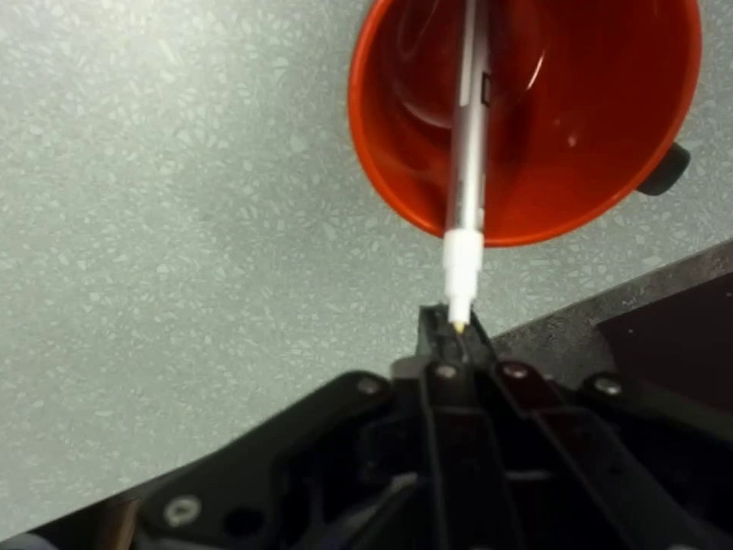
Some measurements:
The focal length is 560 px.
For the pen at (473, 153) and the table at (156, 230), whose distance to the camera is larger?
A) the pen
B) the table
B

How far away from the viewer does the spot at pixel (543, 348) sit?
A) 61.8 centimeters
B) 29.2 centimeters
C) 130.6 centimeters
C

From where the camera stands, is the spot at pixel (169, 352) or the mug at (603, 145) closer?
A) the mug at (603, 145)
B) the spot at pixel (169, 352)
A

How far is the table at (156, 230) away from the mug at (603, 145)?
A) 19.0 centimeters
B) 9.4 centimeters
A

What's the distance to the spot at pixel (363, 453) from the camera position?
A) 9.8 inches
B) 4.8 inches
B

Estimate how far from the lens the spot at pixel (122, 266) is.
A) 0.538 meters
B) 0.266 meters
B

